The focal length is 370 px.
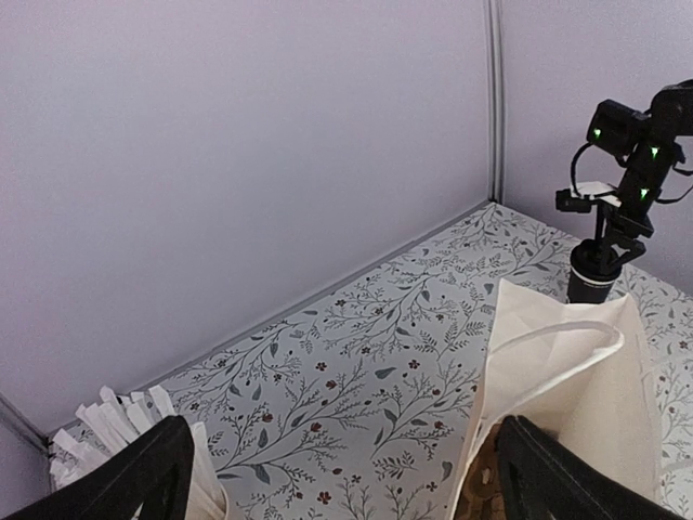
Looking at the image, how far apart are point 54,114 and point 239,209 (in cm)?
31.5

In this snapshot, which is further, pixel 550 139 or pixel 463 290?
pixel 550 139

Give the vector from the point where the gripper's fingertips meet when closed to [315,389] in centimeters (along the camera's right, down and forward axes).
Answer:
(-4.1, 14.7, 42.7)

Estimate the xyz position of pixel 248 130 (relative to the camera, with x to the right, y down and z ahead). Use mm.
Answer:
(-140, -184, 515)

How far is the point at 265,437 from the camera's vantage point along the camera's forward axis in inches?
18.15

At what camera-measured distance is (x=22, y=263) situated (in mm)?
386

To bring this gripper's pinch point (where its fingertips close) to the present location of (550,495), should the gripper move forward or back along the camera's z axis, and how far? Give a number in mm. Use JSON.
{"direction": "back", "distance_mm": 32}

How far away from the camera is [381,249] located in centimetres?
76.8

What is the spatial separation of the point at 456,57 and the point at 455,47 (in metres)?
0.024

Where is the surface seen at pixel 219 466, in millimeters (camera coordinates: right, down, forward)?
(-168, 287, 427)

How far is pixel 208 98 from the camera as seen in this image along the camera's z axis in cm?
46.2

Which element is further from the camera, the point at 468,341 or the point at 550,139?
the point at 550,139

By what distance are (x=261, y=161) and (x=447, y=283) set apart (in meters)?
0.393

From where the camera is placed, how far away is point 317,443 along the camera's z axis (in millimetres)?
445

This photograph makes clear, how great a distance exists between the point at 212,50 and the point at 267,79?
9.6 cm

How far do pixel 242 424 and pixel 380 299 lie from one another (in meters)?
0.323

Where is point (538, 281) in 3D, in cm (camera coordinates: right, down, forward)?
(36.5, 4.9, 62.4)

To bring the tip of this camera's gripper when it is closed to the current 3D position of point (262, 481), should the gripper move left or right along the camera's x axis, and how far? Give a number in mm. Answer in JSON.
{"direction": "left", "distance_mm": 104}

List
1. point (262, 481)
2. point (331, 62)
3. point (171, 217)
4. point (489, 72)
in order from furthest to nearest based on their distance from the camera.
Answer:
point (489, 72) → point (331, 62) → point (171, 217) → point (262, 481)

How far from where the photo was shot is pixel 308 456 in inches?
16.91

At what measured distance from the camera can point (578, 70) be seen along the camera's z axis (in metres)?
0.581

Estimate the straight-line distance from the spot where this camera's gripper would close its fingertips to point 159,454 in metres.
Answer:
0.050

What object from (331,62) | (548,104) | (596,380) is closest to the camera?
(596,380)

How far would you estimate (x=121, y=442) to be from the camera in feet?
0.824

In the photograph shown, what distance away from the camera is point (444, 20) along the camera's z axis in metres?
0.618

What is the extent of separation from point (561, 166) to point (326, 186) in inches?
21.24

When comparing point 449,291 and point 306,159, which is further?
point 449,291
